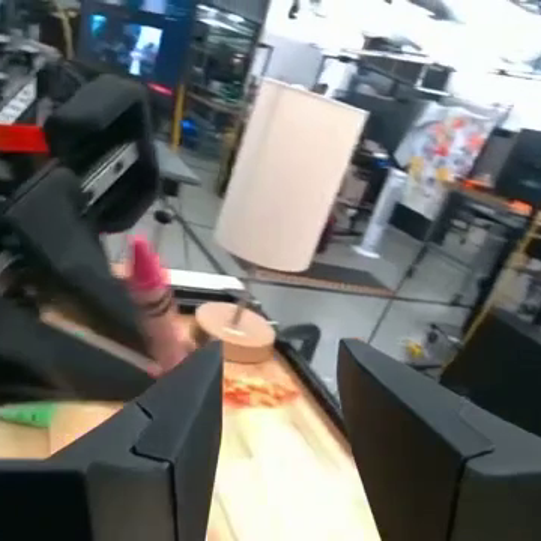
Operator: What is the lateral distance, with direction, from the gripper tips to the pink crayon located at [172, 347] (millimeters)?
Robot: Left 29 millimeters
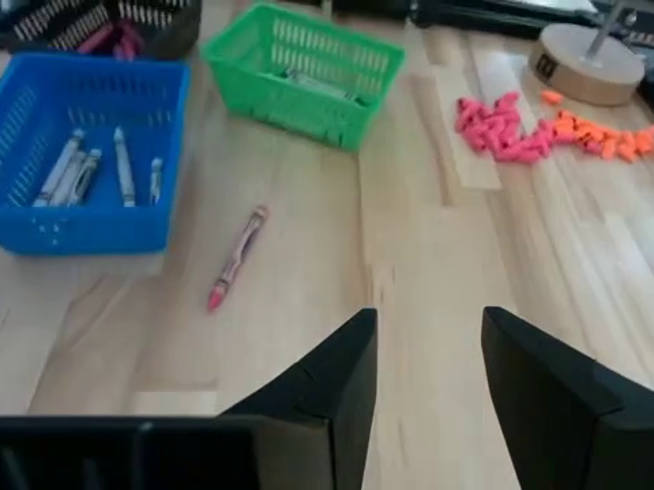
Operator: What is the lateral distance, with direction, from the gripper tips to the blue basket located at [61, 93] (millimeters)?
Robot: Left 261 millimeters
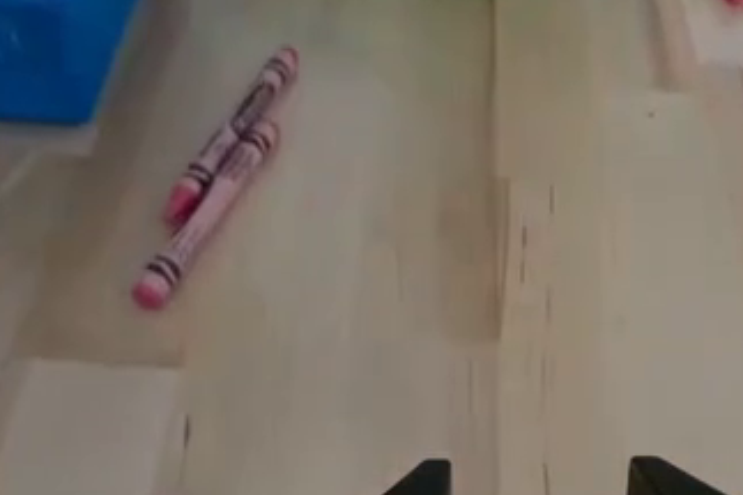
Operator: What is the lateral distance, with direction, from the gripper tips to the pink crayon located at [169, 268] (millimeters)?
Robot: Left 103 millimeters
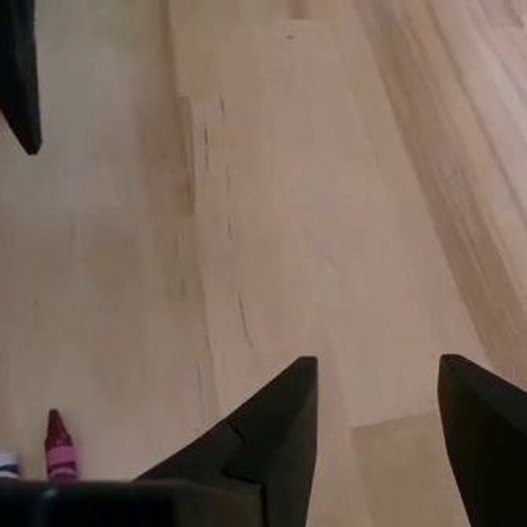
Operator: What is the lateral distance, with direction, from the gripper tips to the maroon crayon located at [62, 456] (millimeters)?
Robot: Left 99 millimeters
